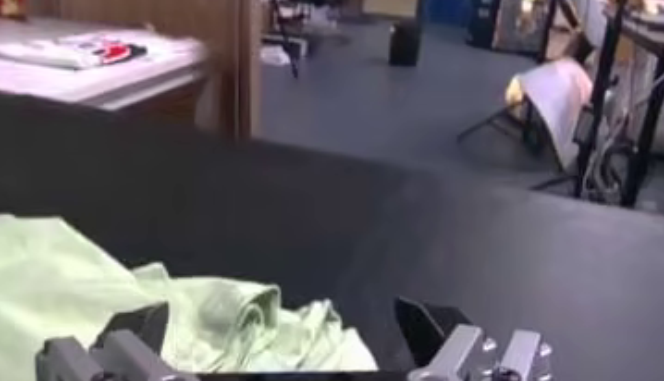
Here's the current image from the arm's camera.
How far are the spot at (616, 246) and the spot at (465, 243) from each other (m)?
0.122
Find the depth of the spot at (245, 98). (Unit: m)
1.182
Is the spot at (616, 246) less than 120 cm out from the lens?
yep
